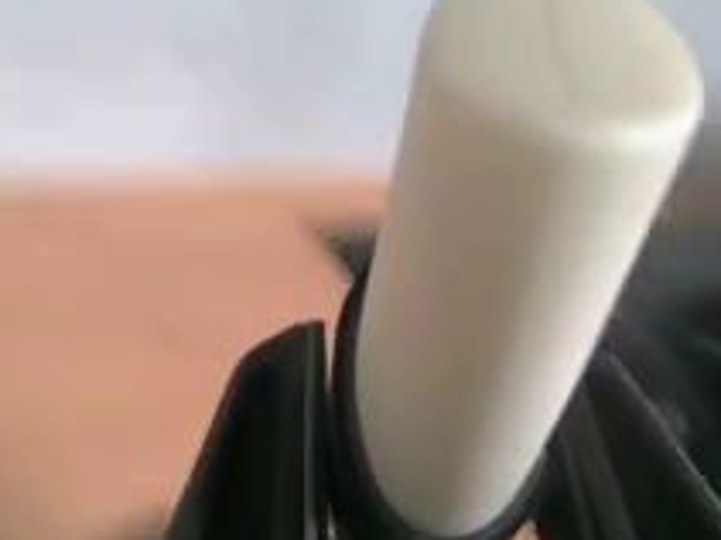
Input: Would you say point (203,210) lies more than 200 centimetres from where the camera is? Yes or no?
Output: no
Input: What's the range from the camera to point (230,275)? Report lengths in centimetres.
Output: about 86.2 centimetres
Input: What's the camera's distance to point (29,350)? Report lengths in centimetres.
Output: about 69.4 centimetres
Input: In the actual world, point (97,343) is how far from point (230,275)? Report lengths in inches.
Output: about 6.3 inches
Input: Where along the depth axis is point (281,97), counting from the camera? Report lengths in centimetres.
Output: about 93.3 centimetres
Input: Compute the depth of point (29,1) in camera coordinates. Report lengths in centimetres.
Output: about 72.9 centimetres
